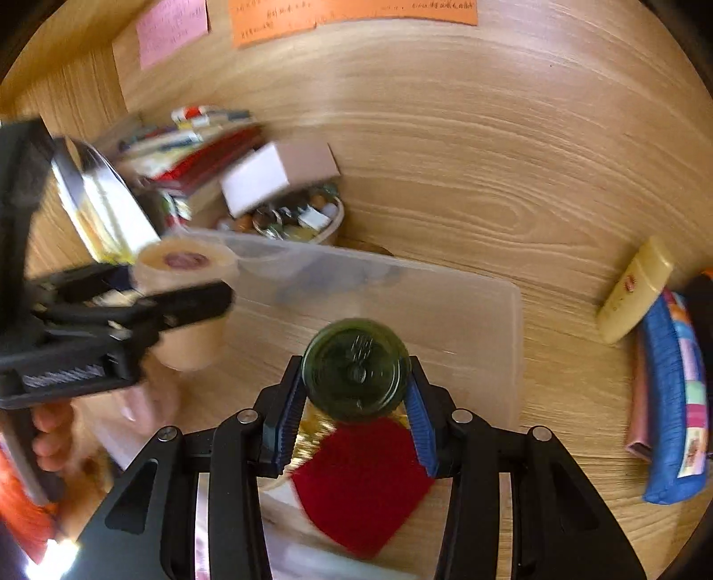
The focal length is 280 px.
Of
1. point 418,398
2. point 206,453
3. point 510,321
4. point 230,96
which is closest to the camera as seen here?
point 206,453

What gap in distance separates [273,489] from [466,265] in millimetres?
240

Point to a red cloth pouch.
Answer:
(360,482)

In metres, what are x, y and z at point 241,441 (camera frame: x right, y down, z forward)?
(-0.030, 0.040, 0.064)

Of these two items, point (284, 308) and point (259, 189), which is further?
point (284, 308)

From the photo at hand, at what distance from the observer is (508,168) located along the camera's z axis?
16.8 centimetres

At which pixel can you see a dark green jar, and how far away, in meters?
(357, 368), 0.102 meters

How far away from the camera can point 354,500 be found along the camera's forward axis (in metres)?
0.12

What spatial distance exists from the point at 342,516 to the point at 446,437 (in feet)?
0.30

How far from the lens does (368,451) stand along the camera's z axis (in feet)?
0.42

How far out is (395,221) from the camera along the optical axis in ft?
0.81

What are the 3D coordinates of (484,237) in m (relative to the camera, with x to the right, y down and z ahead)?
(0.116, -0.052, 0.218)

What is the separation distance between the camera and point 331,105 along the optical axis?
0.19 metres

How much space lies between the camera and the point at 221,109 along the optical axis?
0.695ft

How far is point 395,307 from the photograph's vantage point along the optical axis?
0.17 m

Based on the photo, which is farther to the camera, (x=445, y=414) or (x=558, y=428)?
(x=558, y=428)

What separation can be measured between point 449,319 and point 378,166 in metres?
0.14

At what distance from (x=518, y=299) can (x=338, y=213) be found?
0.15 meters

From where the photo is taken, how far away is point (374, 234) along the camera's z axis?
26.4cm
